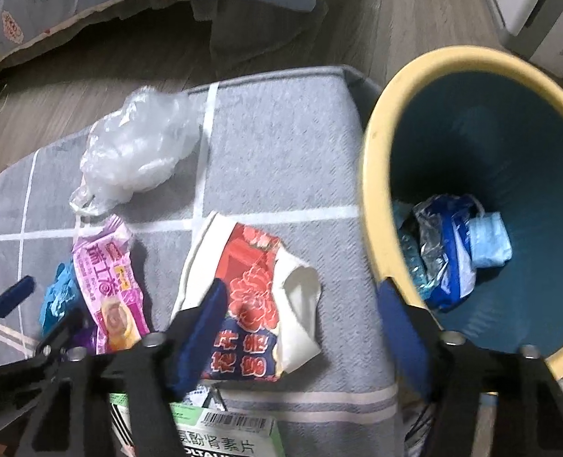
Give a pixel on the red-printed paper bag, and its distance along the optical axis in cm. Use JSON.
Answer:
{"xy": [252, 291], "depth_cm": 14.4}

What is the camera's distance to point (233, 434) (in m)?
0.122

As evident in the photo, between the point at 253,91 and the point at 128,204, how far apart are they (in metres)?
0.132

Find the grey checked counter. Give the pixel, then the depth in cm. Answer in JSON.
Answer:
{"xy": [289, 136], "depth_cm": 18.6}

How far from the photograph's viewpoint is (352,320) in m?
0.157

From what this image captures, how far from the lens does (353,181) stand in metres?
0.171

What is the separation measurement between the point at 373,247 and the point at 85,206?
231 millimetres

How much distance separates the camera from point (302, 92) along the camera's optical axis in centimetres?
19.1

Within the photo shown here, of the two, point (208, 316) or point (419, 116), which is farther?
point (419, 116)

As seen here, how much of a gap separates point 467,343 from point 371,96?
24.1 centimetres

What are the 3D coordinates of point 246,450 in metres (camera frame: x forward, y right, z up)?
(0.121, -0.022, -0.125)

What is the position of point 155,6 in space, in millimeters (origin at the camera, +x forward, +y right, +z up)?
(380, -262, 428)

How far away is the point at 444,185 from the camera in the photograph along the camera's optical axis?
0.325 meters

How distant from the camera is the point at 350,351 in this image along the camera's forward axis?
0.154 metres

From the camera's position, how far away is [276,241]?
16.9 cm

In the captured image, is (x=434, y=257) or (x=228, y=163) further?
(x=434, y=257)

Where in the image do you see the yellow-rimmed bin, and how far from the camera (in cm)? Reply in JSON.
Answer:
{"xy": [467, 63], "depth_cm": 15.0}

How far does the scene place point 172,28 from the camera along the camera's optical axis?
1.789 ft

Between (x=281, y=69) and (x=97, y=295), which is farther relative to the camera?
(x=281, y=69)

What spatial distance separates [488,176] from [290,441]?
0.350 m
